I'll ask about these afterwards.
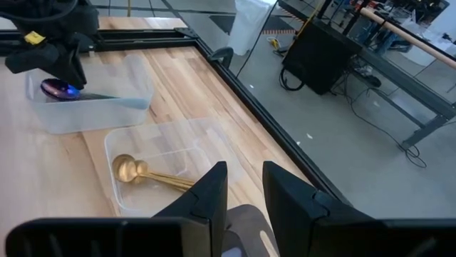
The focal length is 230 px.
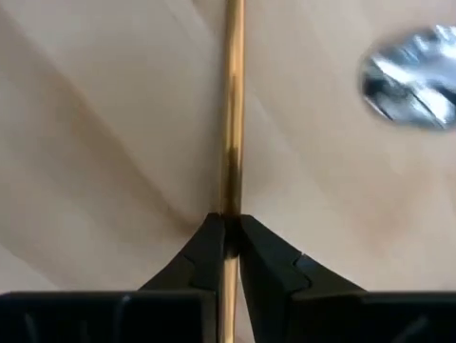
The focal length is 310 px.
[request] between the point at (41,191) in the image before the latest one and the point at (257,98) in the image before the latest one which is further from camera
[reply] point at (257,98) in the image before the latest one
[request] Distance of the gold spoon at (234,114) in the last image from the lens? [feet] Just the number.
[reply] 0.3
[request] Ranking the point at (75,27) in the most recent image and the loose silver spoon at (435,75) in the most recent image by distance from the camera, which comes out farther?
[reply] loose silver spoon at (435,75) in the most recent image
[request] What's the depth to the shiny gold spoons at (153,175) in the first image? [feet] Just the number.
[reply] 1.3
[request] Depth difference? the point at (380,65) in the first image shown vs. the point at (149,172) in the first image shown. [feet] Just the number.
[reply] 6.0
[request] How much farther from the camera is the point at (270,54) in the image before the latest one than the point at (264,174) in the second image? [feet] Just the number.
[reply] 9.3
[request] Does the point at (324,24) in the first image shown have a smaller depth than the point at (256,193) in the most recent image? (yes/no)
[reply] No.
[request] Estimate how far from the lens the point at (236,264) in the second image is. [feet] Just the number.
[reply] 0.4
